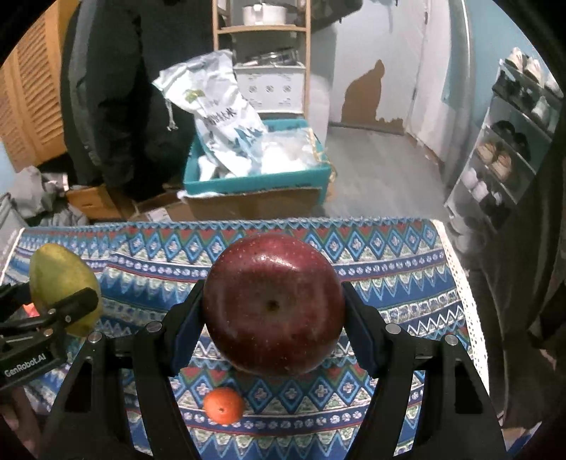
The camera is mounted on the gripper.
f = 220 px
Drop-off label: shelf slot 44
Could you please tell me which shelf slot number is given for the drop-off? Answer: The drop-off is shelf slot 44.
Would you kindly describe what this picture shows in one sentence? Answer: Black gripper jaws reach over a blue patterned cloth with a large dark red round fruit between them, while a small orange fruit, a yellow-green fruit, a teal box and a shoe rack are also in view.
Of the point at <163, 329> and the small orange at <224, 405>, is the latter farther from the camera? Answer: Yes
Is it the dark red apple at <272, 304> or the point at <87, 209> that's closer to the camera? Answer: The dark red apple at <272, 304>
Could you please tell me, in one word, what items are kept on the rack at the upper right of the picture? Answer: Shoes
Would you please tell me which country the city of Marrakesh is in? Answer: Morocco
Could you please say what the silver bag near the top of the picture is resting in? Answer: A teal box
